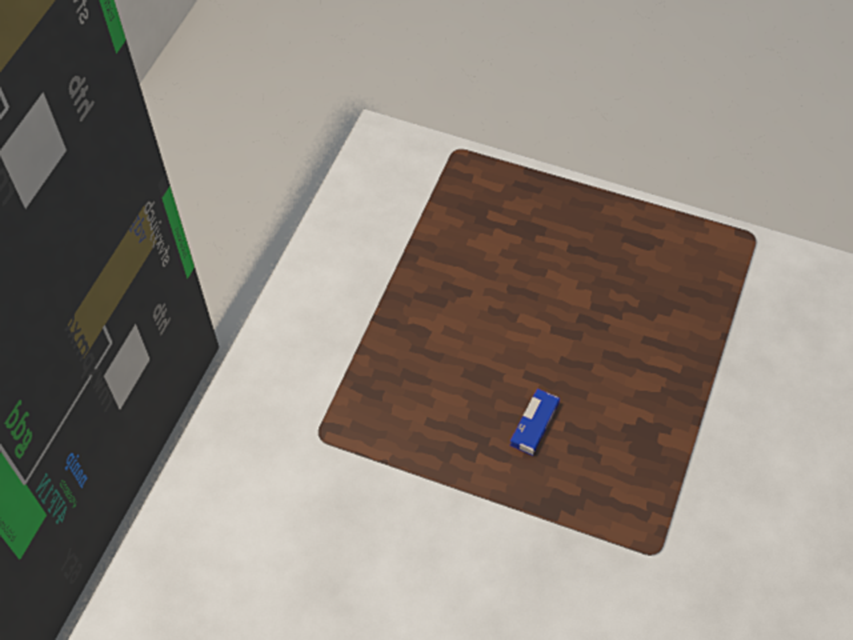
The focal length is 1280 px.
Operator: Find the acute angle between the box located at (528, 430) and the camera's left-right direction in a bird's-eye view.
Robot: about 63°
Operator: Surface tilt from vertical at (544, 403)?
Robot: about 90°
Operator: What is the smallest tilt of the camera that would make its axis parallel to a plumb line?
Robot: about 32°
